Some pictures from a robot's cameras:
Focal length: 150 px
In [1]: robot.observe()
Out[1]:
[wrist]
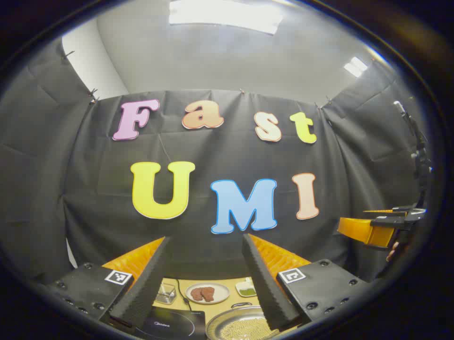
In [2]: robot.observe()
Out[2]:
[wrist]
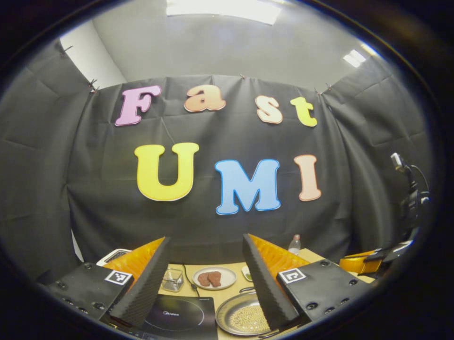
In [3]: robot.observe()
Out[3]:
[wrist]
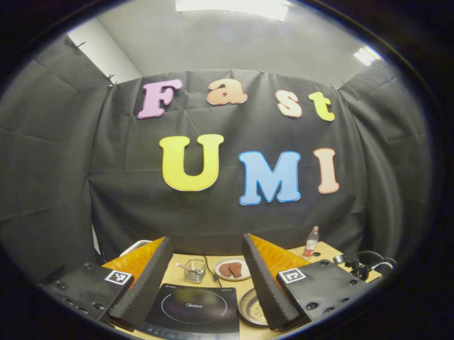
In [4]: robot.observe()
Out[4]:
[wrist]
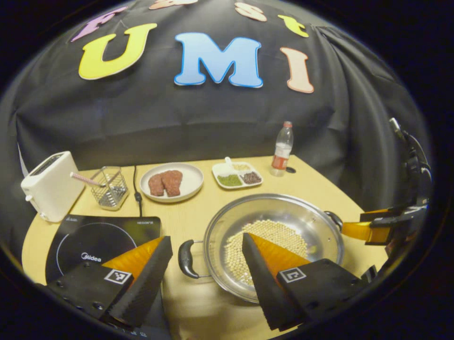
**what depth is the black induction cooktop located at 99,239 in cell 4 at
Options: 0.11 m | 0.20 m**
0.20 m

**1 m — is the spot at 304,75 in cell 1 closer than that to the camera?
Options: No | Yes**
No

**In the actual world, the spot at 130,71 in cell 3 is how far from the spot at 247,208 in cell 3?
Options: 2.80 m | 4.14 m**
2.80 m

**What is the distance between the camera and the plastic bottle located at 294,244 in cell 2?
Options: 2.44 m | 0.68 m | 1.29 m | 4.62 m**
0.68 m

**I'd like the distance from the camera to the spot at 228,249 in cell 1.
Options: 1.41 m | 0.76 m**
0.76 m

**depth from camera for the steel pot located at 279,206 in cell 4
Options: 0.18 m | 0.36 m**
0.36 m

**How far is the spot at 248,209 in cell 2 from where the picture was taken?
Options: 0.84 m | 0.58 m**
0.84 m

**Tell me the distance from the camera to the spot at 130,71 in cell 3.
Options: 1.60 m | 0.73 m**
1.60 m

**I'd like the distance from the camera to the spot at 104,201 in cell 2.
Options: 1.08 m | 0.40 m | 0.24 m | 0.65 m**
0.65 m

